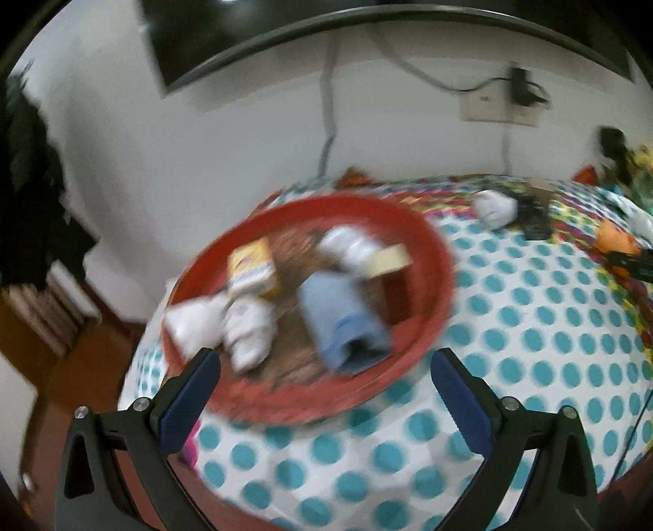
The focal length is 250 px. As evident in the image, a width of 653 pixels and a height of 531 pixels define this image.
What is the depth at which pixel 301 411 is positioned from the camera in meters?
0.142

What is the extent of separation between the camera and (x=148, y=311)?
105.5cm

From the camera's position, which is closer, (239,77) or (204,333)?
(204,333)

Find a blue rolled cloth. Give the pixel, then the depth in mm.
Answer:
(343, 326), 177 mm

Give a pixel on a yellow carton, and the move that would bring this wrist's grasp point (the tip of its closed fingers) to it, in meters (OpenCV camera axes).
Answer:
(255,268), offset (-0.080, -0.045, 0.152)

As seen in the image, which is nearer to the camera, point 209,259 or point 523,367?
point 523,367

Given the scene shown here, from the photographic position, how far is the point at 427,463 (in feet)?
0.411

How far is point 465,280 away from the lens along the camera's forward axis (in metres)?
0.233

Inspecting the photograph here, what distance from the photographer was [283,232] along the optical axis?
38.8cm

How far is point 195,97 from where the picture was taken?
14.74 inches

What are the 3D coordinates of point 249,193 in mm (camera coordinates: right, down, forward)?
(-173, -190, 531)

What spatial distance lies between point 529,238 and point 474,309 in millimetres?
158

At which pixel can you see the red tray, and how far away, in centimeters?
(432,261), 25.2 centimeters

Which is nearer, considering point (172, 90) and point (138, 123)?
point (172, 90)

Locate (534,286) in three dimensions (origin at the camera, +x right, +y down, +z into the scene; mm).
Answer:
(222, 10, 199)

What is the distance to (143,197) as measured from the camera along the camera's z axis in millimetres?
574

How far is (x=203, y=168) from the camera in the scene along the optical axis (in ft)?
1.633

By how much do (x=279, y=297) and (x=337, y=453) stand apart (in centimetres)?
18.1

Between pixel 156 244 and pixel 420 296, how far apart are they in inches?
32.19
